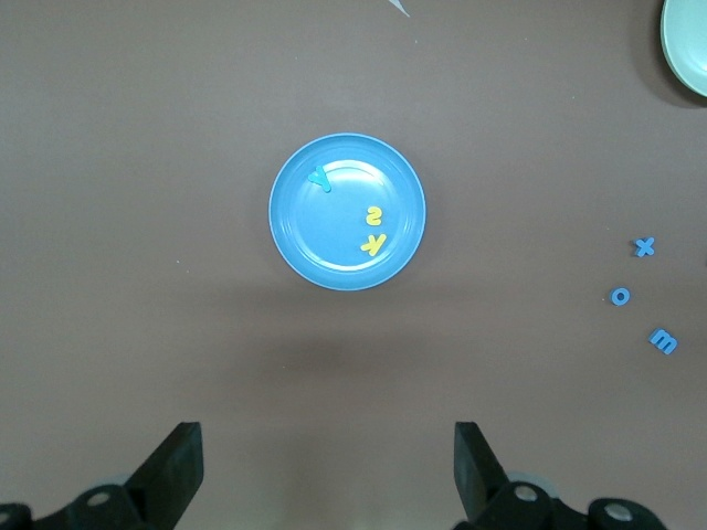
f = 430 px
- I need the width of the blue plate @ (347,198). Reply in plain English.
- Approximately 19.5 cm.
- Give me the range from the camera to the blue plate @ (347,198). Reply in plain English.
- Around 55.3 cm.
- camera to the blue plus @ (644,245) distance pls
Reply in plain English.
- The camera is 57.6 cm from the blue plus @ (644,245).
